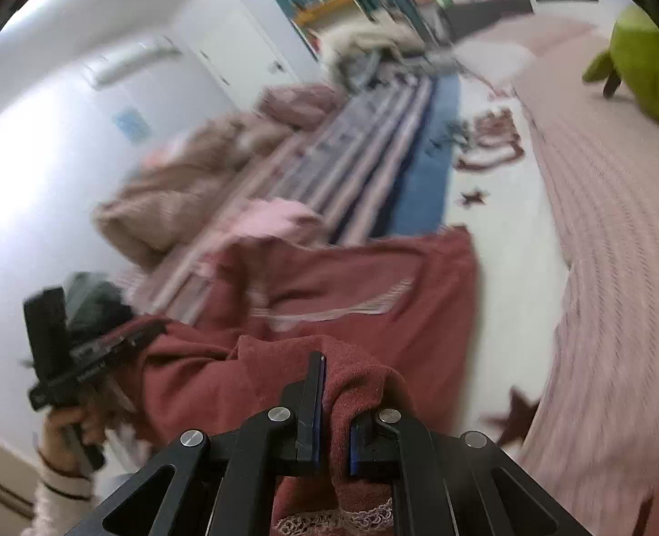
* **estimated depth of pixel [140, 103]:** 1977 mm
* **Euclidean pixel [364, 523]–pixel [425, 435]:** 47 mm
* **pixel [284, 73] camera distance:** 2542 mm
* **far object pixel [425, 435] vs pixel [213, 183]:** pixel [213, 183]
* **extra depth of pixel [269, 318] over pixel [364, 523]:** 228 mm
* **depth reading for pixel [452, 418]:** 149 mm
